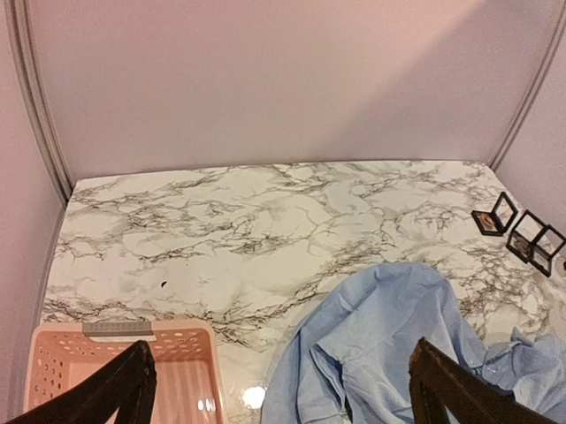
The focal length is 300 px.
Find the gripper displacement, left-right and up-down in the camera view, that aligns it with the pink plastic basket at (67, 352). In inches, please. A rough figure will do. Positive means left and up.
[10, -7]
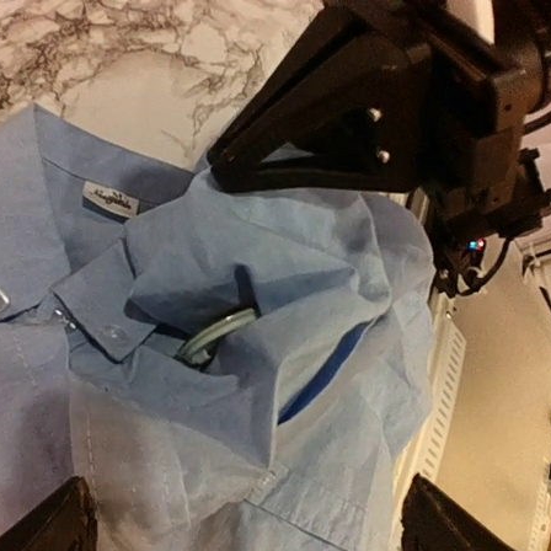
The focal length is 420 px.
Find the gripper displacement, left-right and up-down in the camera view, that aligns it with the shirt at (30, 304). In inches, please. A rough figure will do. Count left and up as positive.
[4, 0]
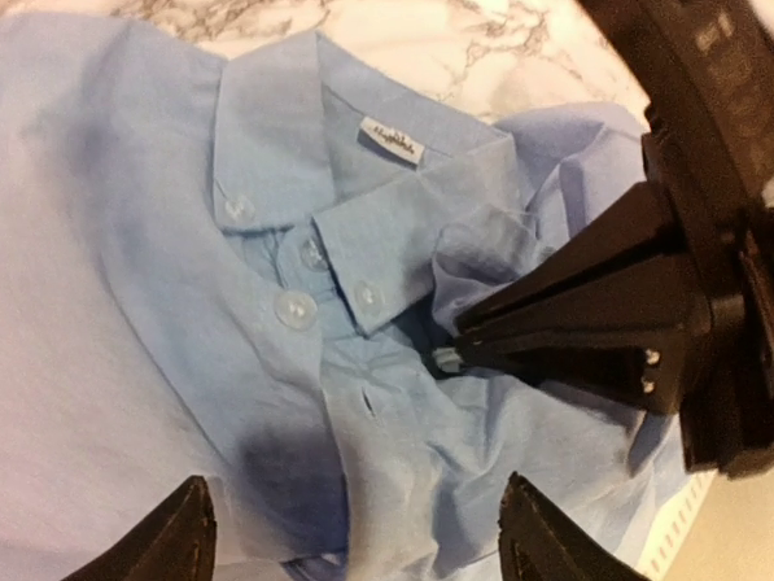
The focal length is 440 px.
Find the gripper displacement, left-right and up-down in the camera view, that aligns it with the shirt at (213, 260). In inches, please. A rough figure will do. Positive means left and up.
[2, 1]
